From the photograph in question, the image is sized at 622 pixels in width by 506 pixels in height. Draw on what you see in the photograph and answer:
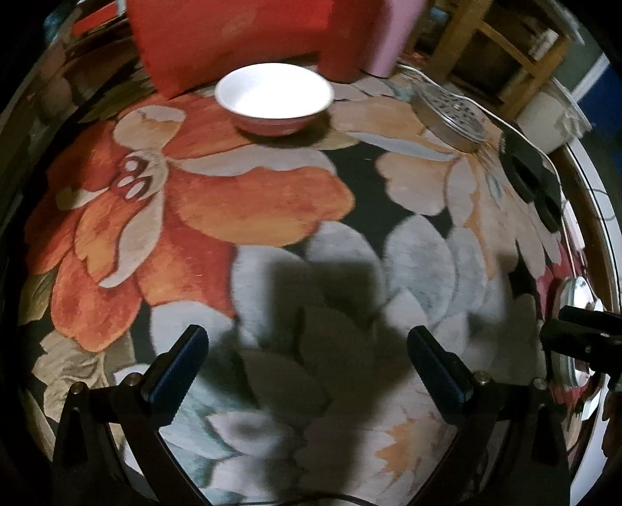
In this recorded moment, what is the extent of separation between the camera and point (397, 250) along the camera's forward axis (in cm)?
20.1

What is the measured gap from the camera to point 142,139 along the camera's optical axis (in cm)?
19.3

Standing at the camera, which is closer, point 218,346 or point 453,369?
point 453,369

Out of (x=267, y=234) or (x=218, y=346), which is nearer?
(x=218, y=346)

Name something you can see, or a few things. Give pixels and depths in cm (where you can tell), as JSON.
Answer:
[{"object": "pink cup", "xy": [393, 39]}, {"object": "bowl", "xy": [274, 93], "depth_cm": 21.1}, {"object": "floral cloth", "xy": [248, 202], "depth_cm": 19.0}, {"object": "red box", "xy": [233, 35]}]

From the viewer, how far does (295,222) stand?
0.628ft

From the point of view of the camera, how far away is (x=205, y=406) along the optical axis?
135mm

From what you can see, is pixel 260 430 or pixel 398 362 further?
pixel 398 362

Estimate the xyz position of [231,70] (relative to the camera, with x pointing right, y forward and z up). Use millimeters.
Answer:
(-104, 231, 249)

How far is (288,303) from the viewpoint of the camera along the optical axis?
0.17m

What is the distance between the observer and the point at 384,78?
1.028ft

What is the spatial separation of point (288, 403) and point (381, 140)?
0.28 m

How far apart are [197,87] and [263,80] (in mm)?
111

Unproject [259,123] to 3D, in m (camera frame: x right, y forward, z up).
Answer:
(-0.042, 0.173, 0.113)

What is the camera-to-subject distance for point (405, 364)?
170 mm

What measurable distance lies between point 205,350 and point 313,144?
0.21 metres

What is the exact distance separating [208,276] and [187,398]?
0.09 metres

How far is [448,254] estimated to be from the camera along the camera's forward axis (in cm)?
21.1
